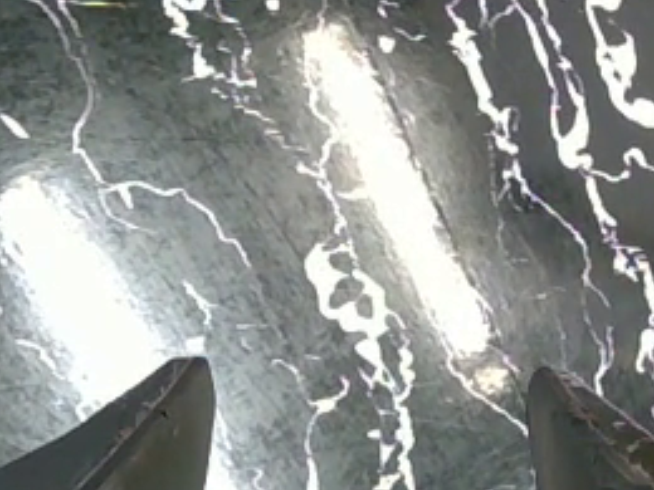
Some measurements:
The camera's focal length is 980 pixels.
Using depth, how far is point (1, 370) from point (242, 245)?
~9.2 cm
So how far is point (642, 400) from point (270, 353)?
~19.1 cm
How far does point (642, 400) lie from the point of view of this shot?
~44.9 cm
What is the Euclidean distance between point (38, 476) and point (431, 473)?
~31.7 cm
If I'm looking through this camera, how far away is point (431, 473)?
~39.7 cm
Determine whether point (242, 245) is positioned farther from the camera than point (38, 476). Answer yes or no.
Yes
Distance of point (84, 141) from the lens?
~33.0 cm
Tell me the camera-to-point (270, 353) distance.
~36.3 cm
